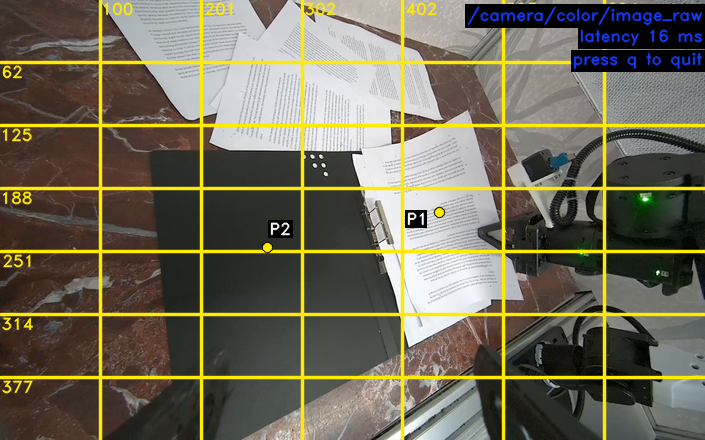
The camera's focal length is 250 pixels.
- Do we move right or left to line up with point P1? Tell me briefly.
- Hmm, right.
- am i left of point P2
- no
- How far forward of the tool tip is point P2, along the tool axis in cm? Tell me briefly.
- 20.5 centimetres along the approach axis.
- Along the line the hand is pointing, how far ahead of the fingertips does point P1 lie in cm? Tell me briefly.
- 32.2 centimetres or so.
